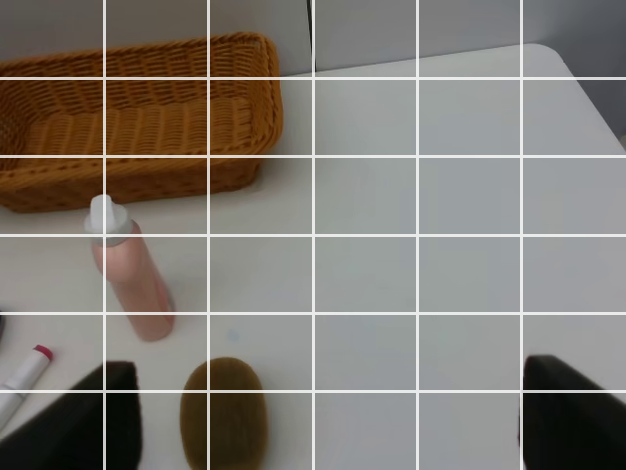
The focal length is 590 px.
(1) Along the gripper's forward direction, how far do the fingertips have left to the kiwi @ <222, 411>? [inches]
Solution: About 7.8 in.
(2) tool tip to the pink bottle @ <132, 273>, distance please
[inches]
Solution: About 11.5 in.
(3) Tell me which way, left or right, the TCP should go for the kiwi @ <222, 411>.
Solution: Left.
